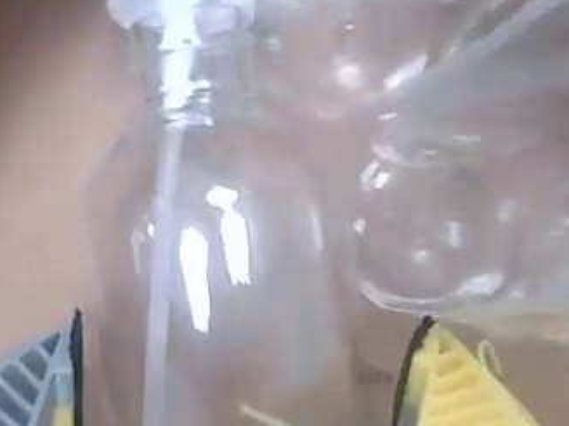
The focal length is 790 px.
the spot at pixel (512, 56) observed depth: 164 millimeters.
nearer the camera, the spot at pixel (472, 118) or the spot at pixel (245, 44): The spot at pixel (245, 44).
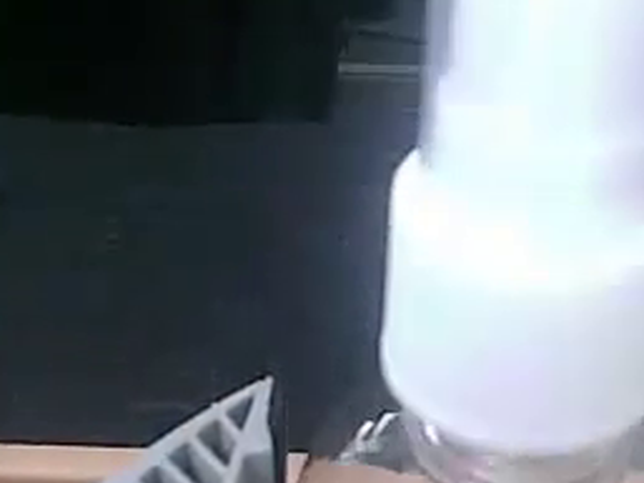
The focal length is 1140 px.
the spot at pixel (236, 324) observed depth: 280 millimeters.
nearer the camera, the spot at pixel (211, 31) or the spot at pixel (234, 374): The spot at pixel (234, 374).
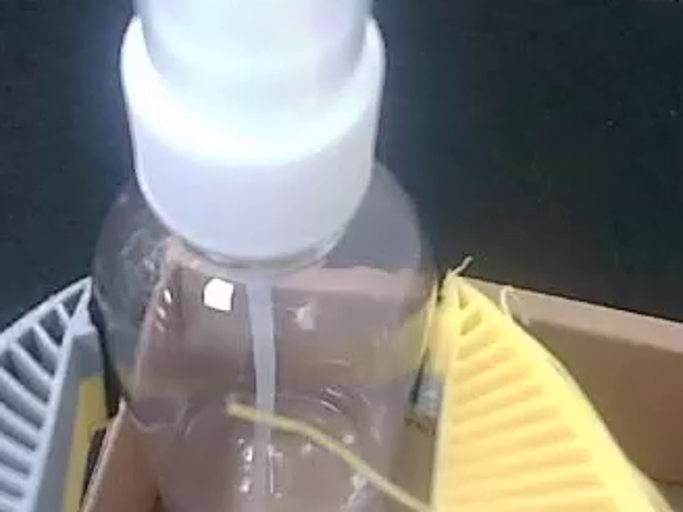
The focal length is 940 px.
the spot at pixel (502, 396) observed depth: 113 millimeters.
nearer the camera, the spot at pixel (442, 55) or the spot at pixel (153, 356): The spot at pixel (153, 356).
